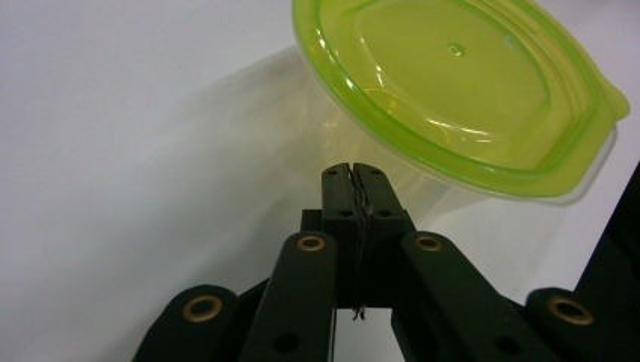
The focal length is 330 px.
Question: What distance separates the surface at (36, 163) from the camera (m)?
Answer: 0.120 metres

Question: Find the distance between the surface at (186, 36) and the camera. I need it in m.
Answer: 0.163 metres

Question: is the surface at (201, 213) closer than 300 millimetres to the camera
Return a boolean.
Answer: True

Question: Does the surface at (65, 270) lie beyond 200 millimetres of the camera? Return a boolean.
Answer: False

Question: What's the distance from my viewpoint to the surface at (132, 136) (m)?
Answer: 0.133 metres

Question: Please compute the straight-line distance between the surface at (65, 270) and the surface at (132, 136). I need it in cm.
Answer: 5.5 centimetres

